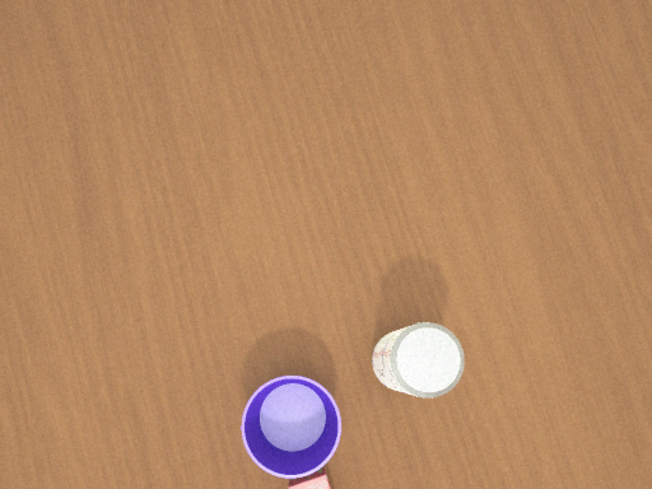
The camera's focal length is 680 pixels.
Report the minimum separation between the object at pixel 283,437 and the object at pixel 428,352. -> 45 millimeters
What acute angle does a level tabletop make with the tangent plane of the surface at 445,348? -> 0 deg
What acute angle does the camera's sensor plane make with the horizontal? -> 10 deg
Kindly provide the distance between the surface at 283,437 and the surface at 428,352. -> 182 millimeters
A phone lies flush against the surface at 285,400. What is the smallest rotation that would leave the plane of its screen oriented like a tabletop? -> 0 deg
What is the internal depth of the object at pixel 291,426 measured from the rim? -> 89 millimeters
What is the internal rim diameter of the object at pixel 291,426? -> 70 millimeters
